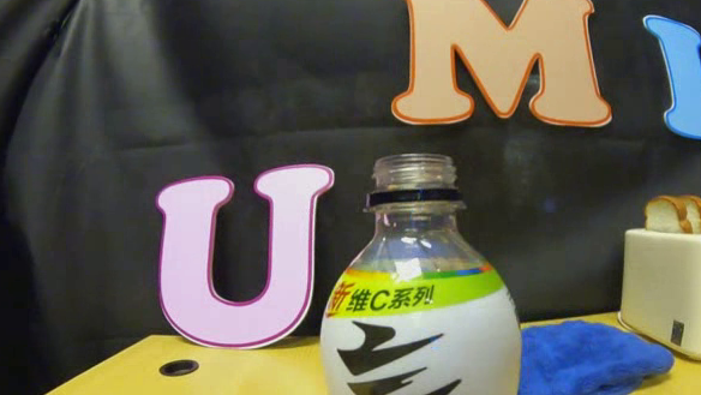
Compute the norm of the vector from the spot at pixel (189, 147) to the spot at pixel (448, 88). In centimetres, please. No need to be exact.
40 centimetres.

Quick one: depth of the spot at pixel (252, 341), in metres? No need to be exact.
0.49 metres.

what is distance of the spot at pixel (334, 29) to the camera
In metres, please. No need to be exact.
0.56 metres.

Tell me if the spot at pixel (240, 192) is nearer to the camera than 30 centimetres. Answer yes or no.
No.

